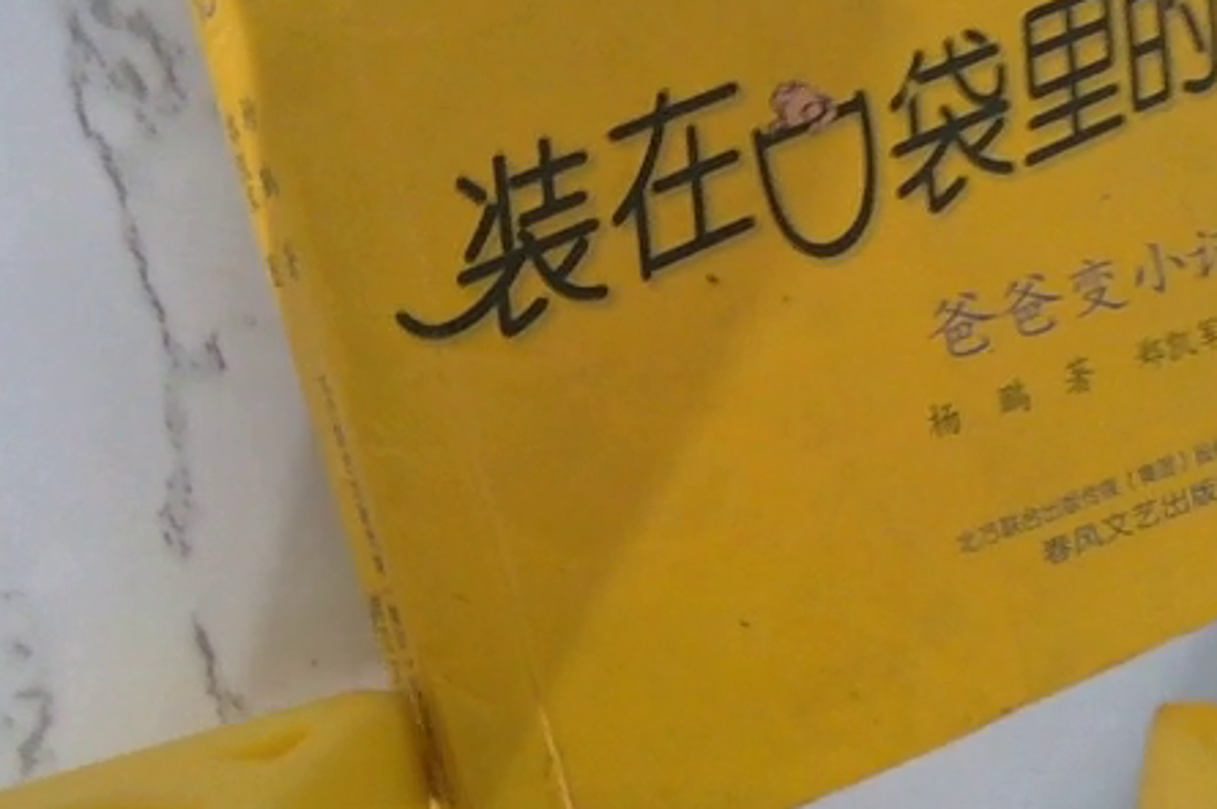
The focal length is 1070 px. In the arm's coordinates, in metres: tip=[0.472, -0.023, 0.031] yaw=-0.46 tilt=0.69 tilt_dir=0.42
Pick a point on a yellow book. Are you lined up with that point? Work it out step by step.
Yellow book: at (854, 310)
Spot straight below the gripper: (762, 737)
Offset right in the image: about 0.010 m
Offset up in the image: about 0.039 m
Image right, in the arm's axes = (cos(yaw), sin(yaw)) = (cos(-0.46), sin(-0.46)) = (0.896, -0.444)
Image up, in the arm's axes = (-sin(yaw), cos(yaw)) = (0.444, 0.896)
Move = offset right * image right + offset up * image up = 0.010 * (0.896, -0.444) + 0.039 * (0.444, 0.896) = (0.026, 0.031) m
Goal = tip + move = (0.472, -0.023) + (0.026, 0.031) = (0.498, 0.008) m
Distance to move = sqrt(0.026^2 + 0.031^2) = 0.040 m
Lined up (within 0.02 m)? 0.040 >= 0.02, so no
